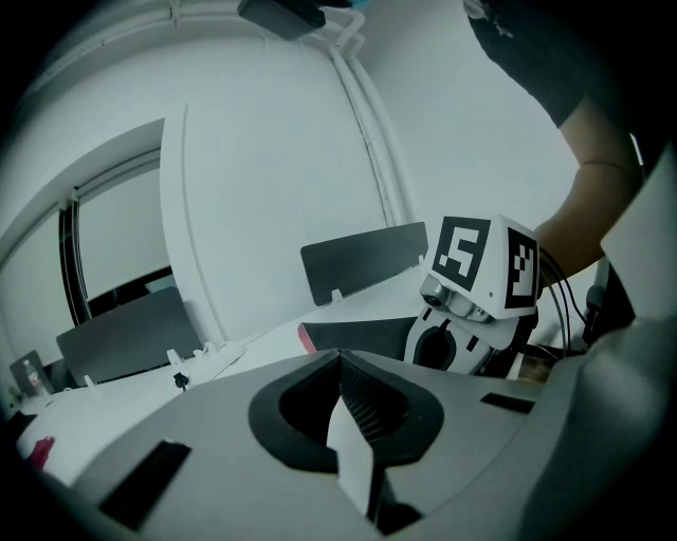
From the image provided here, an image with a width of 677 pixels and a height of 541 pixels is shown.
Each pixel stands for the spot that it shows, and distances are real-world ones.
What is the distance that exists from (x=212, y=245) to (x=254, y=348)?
41.2cm

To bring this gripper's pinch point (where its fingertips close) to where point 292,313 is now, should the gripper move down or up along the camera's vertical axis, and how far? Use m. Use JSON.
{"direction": "down", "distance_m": 0.133}

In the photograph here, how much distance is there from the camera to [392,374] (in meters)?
0.069

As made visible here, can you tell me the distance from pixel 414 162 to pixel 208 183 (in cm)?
120.1

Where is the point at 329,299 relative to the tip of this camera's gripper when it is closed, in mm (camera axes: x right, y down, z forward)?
(-43, 61, 523)

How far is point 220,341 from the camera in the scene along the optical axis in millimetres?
504

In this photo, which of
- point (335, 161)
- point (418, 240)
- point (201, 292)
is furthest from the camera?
point (418, 240)

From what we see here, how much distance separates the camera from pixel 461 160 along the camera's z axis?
2.360ft

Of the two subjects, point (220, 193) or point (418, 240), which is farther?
point (418, 240)

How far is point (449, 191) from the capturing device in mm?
831

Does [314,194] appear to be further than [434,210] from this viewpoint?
No

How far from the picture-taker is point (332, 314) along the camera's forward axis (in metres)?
0.555

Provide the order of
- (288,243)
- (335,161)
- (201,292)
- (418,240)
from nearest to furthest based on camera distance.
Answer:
(201,292) → (288,243) → (335,161) → (418,240)

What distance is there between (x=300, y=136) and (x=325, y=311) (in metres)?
0.860

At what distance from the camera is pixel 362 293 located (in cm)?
69.5

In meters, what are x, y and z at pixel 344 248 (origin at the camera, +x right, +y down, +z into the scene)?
(0.025, -0.093, 0.652)

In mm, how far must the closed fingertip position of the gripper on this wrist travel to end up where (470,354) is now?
106

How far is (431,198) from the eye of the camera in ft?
3.007

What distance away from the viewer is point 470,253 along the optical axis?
95mm

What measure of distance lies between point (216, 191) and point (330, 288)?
2.007 ft

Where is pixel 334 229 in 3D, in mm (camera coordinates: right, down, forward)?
(-17, -206, 775)

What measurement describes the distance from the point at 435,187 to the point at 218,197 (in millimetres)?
1194

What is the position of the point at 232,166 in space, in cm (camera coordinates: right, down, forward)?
(-44.5, -44.2, 52.8)

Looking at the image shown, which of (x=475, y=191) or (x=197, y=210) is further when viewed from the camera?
(x=475, y=191)

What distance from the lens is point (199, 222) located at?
0.484 m

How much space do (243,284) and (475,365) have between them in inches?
27.02

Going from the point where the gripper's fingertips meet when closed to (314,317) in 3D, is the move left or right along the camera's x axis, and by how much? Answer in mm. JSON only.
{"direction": "left", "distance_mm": 93}
